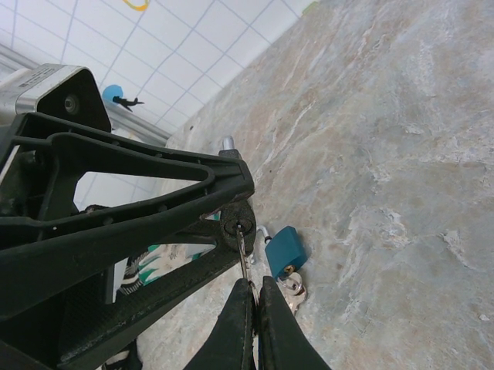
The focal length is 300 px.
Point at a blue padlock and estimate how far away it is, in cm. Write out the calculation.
Pixel: (285, 252)
Edge pixels: (276, 234), (292, 271)
Apparent size = √((292 − 276)² + (271 − 234)²) = 40 px
Real size ≈ 3.6 cm
Depth = focal length × real size ÷ apparent size = 300 × 3.6 ÷ 40 = 27.0 cm
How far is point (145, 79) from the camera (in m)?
0.672
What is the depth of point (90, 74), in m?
0.150
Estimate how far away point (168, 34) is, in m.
0.562
